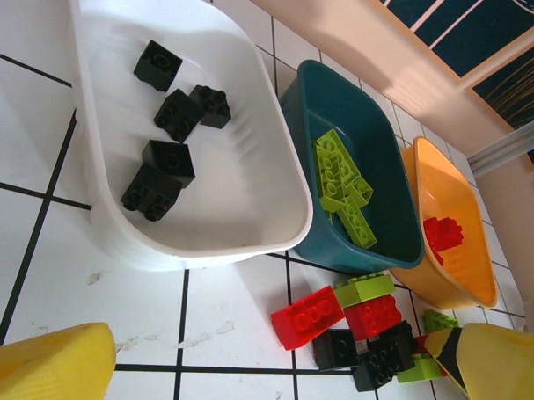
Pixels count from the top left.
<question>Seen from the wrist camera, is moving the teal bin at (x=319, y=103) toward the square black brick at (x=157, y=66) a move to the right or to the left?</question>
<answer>left</answer>
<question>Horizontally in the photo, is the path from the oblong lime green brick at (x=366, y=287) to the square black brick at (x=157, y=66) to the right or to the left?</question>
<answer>left</answer>
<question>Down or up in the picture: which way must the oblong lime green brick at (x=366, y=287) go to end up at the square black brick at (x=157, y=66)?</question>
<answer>up</answer>
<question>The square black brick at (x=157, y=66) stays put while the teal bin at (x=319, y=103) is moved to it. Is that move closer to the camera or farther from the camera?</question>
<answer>closer</answer>
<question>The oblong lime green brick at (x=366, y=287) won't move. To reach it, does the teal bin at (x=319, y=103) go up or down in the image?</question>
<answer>down</answer>
